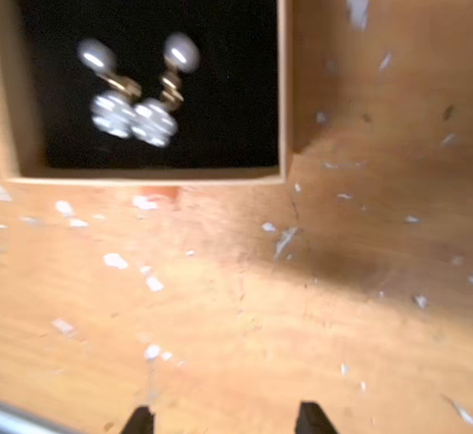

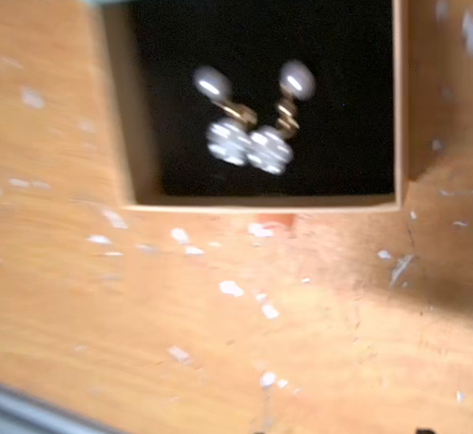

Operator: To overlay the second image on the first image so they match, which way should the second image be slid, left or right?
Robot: Left.
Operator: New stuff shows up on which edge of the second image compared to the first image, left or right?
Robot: Left.
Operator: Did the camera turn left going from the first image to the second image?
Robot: Yes.
